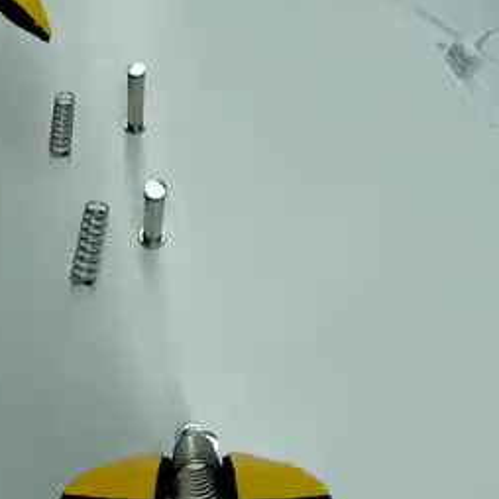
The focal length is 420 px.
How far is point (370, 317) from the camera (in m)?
0.259
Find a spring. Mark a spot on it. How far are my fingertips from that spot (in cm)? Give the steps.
Where the fingertips would meet: at (210, 450), depth ~ 12.5 cm
Spring: at (87, 256), depth ~ 24.6 cm
Ahead = object depth - fingertip depth = 24.6 - 12.5 = 12.1 cm
Right of the fingertips ~ -7.1 cm
Down from the fingertips ~ -6.4 cm
Total distance = sqrt(ahead**2 + right**2 + down**2) = sqrt(12.1**2 + (-7.1)**2 + (-6.4)**2) = 15.4 cm
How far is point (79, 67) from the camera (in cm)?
30.8
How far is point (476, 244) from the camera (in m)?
0.297
